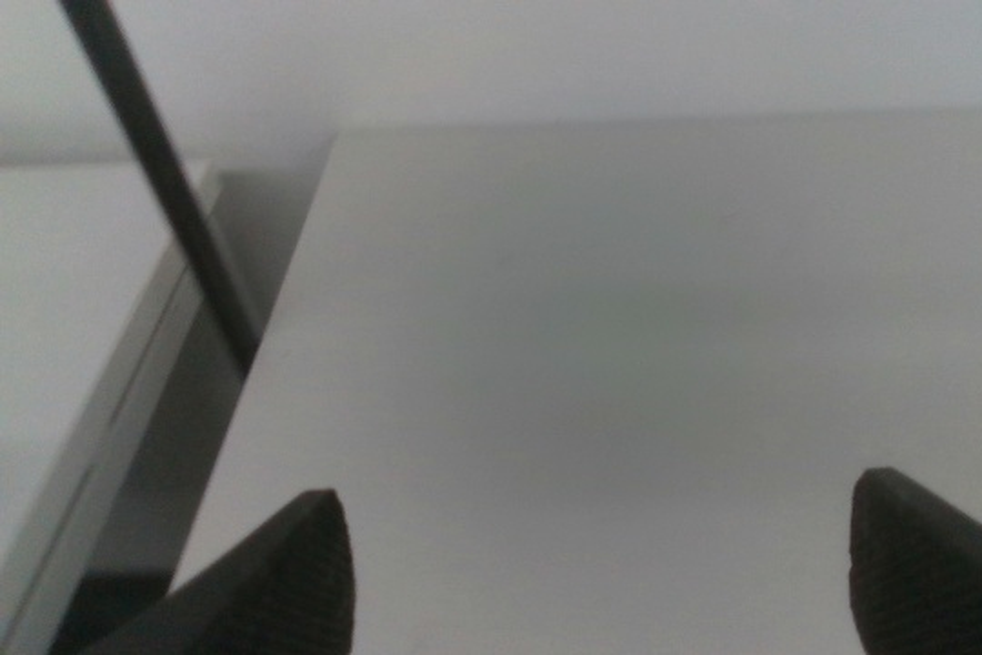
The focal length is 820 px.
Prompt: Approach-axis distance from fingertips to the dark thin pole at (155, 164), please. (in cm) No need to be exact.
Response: 29 cm

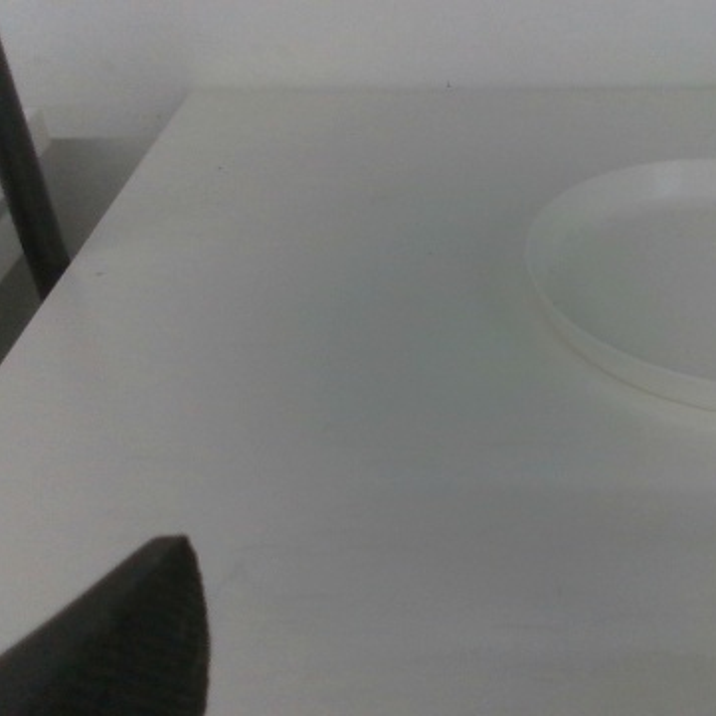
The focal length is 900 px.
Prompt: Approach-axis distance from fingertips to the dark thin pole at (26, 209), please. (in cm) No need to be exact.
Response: 30 cm

